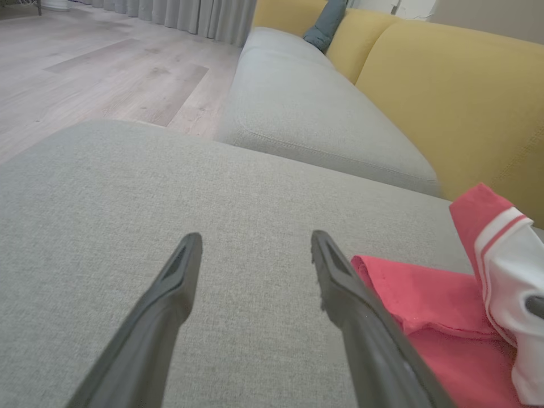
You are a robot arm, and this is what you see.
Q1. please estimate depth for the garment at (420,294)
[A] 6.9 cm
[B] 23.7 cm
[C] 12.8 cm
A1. B

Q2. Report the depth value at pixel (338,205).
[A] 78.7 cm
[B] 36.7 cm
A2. B

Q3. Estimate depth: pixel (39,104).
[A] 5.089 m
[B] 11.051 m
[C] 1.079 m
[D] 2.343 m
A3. C

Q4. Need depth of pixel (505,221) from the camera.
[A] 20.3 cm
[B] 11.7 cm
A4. A

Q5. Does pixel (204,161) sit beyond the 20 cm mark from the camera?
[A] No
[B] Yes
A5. B

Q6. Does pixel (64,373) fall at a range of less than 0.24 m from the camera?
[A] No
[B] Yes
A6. B

